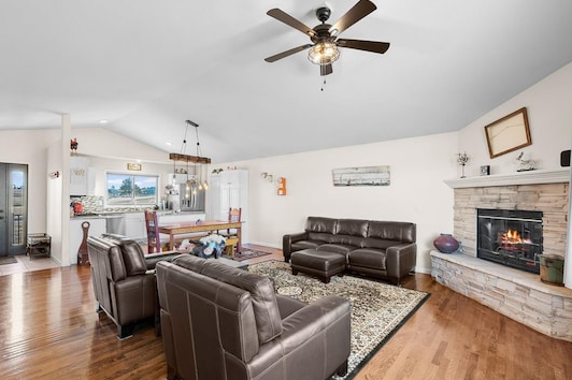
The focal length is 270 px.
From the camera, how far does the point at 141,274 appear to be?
2683 mm

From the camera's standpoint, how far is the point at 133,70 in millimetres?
3801

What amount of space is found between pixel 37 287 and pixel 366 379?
4.77m

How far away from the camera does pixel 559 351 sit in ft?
7.26

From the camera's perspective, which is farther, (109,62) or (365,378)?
(109,62)

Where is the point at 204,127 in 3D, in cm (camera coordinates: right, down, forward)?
(-183, -141, 626)

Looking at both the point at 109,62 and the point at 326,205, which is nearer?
the point at 109,62

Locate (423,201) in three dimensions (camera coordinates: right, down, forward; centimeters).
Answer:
(246, 21, 476)

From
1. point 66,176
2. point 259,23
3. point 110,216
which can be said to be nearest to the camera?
point 259,23

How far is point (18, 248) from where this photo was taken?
6.15 metres

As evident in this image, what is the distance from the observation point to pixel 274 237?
7.20 m

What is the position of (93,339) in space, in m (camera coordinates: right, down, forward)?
(-1.81, 1.42, 2.54)

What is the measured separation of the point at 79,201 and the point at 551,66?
9395 mm

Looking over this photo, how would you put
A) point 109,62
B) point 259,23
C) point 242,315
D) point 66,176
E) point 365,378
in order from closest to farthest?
point 242,315, point 365,378, point 259,23, point 109,62, point 66,176

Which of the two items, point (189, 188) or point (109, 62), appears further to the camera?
point (189, 188)

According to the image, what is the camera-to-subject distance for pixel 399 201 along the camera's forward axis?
5043 millimetres

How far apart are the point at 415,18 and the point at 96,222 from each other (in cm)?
683

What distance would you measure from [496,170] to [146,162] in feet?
28.5

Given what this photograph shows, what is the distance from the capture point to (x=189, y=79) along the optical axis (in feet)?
14.2

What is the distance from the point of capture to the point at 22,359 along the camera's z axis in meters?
2.24

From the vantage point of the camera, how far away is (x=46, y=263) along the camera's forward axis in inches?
216

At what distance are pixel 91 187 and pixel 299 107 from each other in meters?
5.41

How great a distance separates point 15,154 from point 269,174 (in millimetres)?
5578
